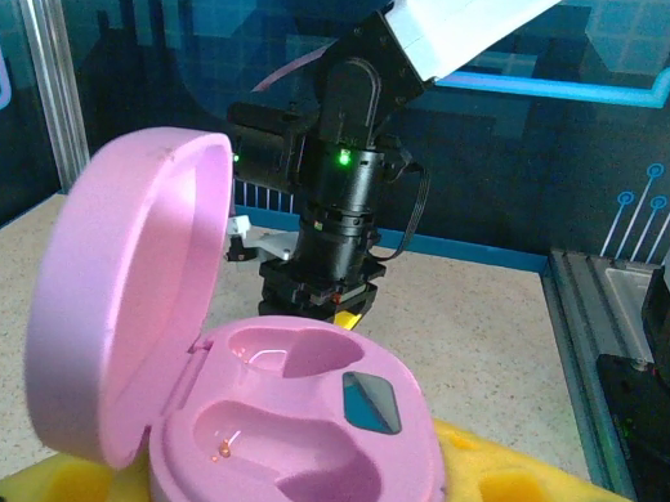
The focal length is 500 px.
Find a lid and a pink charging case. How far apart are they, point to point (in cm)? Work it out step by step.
Lid: pixel (128, 273), depth ≈ 5.2 cm
Pink charging case: pixel (285, 430), depth ≈ 7.0 cm
Difference in the image plane ≈ 2.7 cm
Depth difference = 7.0 - 5.2 = 1.8 cm
Straight-line distance = √(difference in the image plane² + depth difference²) = √(2.7² + 1.8²) = 3.2 cm
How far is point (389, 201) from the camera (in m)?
0.701
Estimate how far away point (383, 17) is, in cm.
29.7
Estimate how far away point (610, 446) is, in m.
0.399
